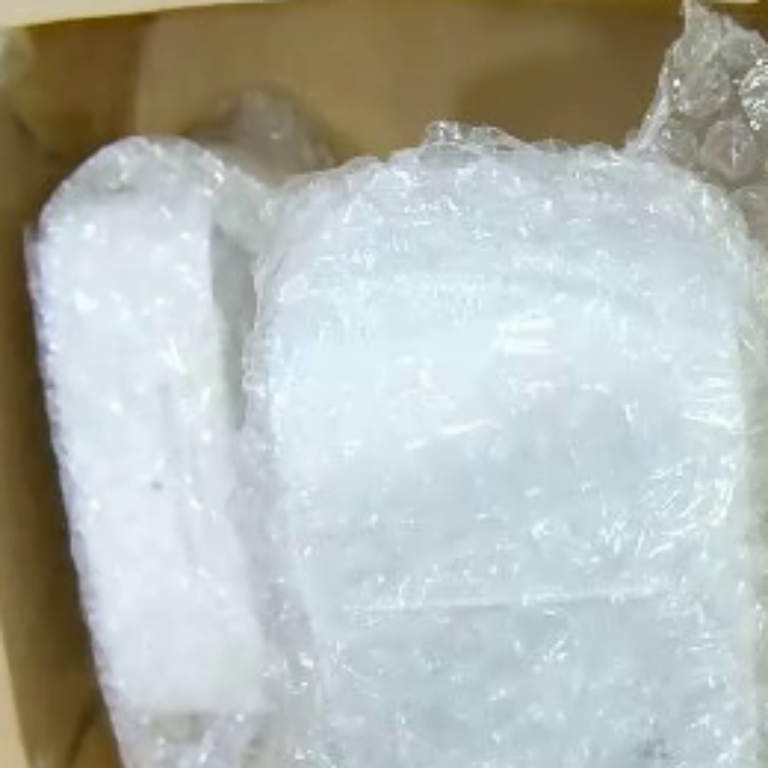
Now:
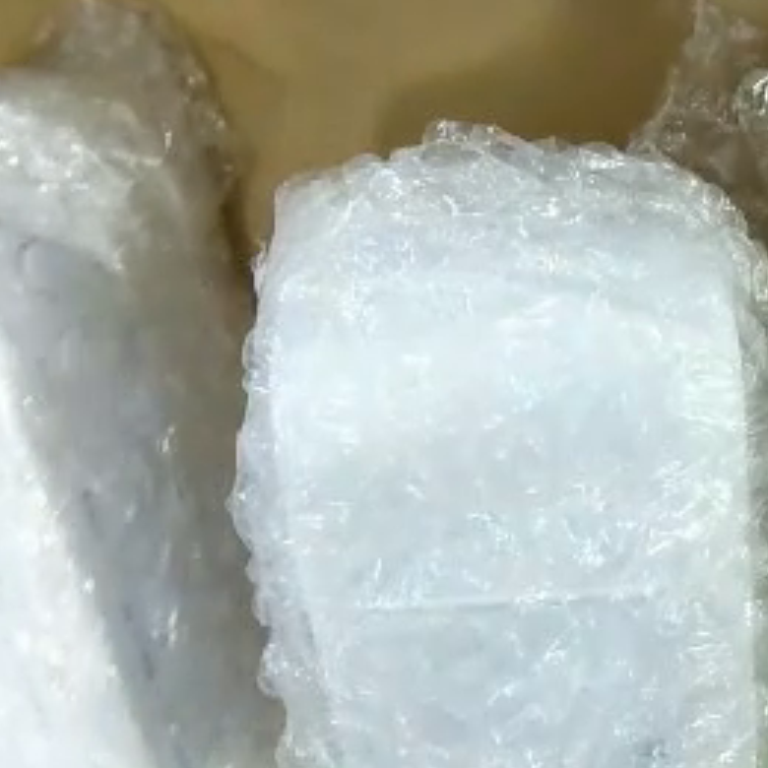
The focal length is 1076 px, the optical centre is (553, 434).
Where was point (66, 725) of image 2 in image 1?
[207, 567]
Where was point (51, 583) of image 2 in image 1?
[219, 470]
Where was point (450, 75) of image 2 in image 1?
hidden
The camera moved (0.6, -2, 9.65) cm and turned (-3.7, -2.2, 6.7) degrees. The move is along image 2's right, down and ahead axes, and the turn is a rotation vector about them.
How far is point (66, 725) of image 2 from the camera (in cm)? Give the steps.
In image 1: (207, 567)
Lens distortion: too large to triangulate
Estimated depth ≈ 14.7 cm
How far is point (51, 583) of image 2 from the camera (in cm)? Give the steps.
In image 1: (219, 470)
Lens distortion: too large to triangulate
Estimated depth ≈ 14.1 cm
